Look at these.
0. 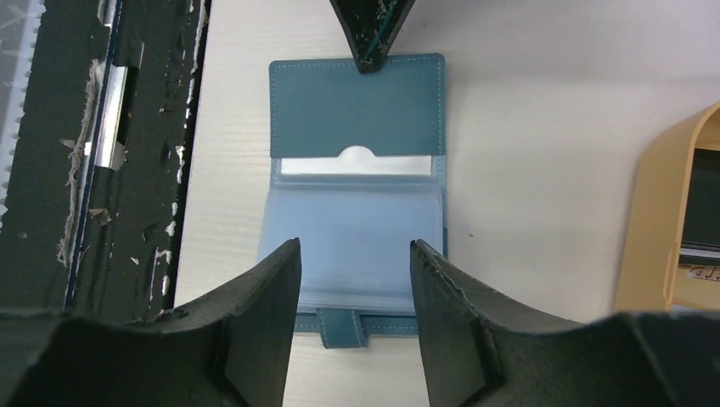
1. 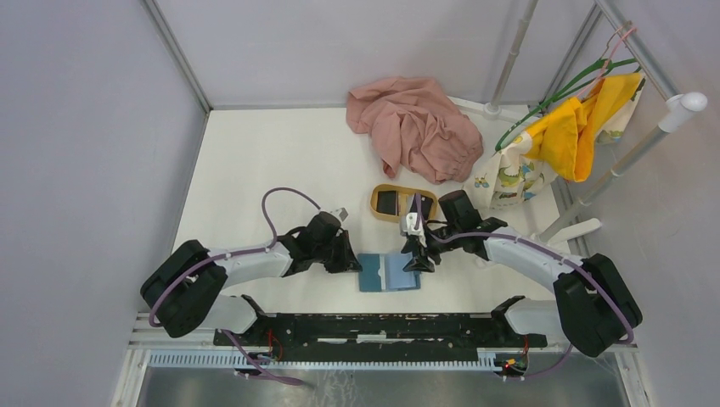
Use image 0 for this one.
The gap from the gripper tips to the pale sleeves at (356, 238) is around 5 cm.
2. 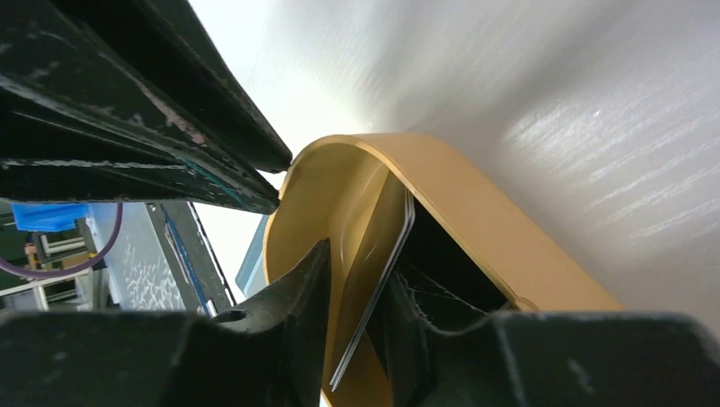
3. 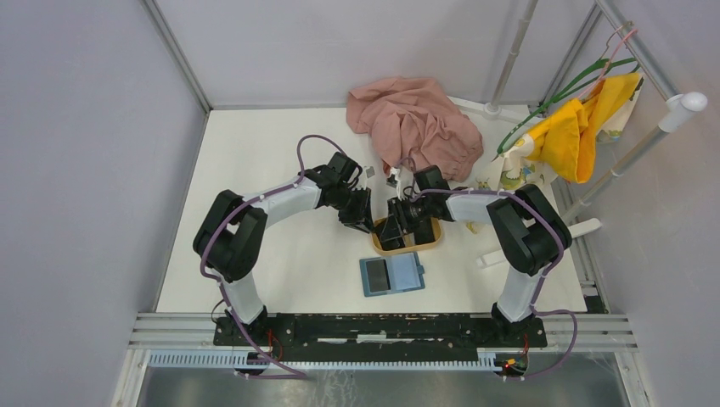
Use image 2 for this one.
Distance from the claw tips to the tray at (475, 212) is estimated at 6 cm.
